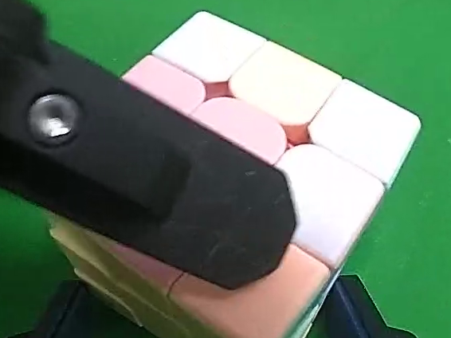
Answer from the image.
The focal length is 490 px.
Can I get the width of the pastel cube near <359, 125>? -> 1.9 centimeters
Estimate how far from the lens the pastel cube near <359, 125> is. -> 9.5 centimeters
